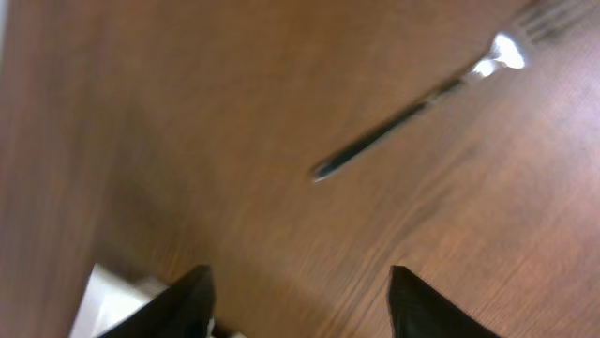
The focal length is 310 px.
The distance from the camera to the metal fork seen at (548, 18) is 7.5in.
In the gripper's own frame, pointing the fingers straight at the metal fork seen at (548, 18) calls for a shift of 6.2in right and 3.1in up.
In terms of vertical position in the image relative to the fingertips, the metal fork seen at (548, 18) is further up.
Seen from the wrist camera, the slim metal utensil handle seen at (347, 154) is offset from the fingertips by 1.5in right.
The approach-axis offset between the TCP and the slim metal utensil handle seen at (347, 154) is 5.8in.
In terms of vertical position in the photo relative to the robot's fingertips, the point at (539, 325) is further down.
